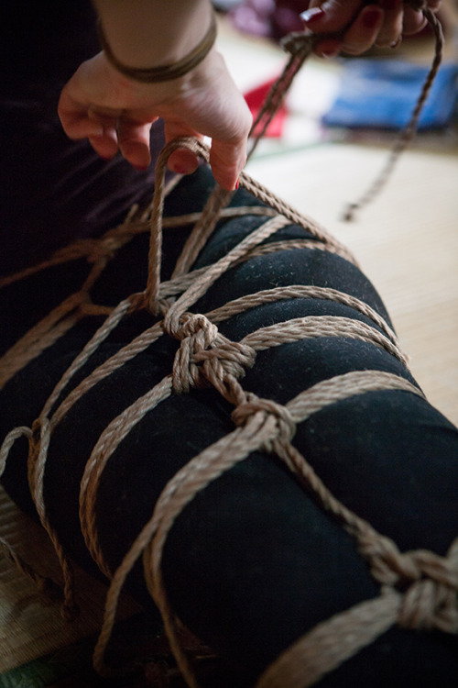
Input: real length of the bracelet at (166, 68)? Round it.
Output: 5 centimeters end to end.
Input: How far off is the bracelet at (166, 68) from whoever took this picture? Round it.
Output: Maybe 50 centimeters.
